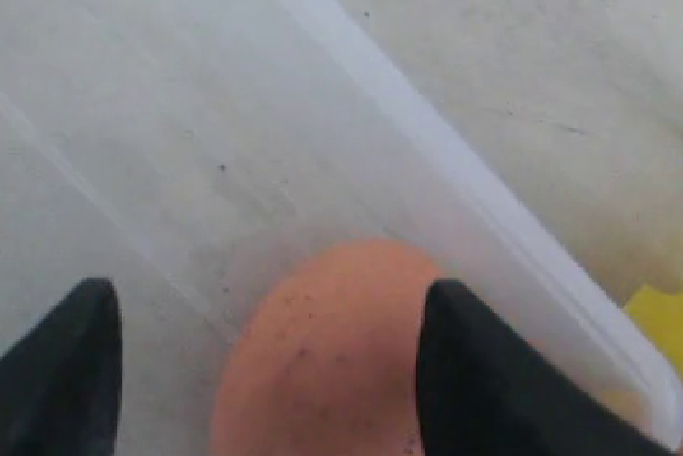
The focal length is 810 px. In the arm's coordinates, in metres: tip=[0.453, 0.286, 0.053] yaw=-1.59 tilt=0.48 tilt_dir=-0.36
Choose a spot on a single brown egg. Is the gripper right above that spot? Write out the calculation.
Single brown egg: pixel (316, 420)
Spot straight below the gripper: (258, 320)
Error right in the picture: about 0.008 m
Error up in the picture: about -0.014 m
Picture right, in the arm's axes = (cos(yaw), sin(yaw)) = (cos(-1.59), sin(-1.59)) = (-0.019, -1.000)
Picture up, in the arm's axes = (-sin(yaw), cos(yaw)) = (1.000, -0.019)
Move = error right * picture right + error up * picture up = 0.008 * (-0.019, -1.000) + (-0.014) * (1.000, -0.019) = (-0.014, -0.008) m
Target = tip + move = (0.453, 0.286) + (-0.014, -0.008) = (0.439, 0.278) m
Distance to move = sqrt((-0.014)^2 + (-0.008)^2) = 0.016 m
Lined up (within 0.02 m)? 0.016 < 0.02, so yes
